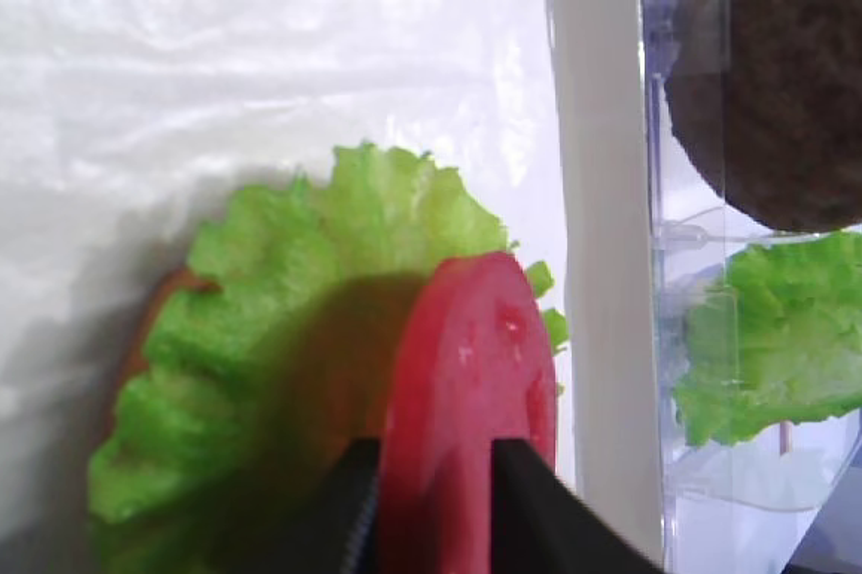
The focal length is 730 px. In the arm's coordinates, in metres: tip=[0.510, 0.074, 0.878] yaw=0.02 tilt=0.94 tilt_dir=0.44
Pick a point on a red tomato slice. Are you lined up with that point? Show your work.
Red tomato slice: at (472, 382)
Spot straight below the gripper: (442, 491)
Gap right in the picture ≈ 0.005 m
Gap up in the picture ≈ 0.018 m
Picture right, in the arm's axes = (cos(yaw), sin(yaw)) = (cos(0.02), sin(0.02)) = (1.000, 0.020)
Picture up, in the arm's axes = (-sin(yaw), cos(yaw)) = (-0.020, 1.000)
Move = gap right * picture right + gap up * picture up = 0.005 * (1.000, 0.020) + 0.018 * (-0.020, 1.000) = (0.005, 0.018) m
Target = tip + move = (0.510, 0.074) + (0.005, 0.018) = (0.515, 0.092) m
Length of the move = sqrt(0.005^2 + 0.018^2) = 0.019 m
Lined up (within 0.02 m)? 0.019 < 0.02, so yes
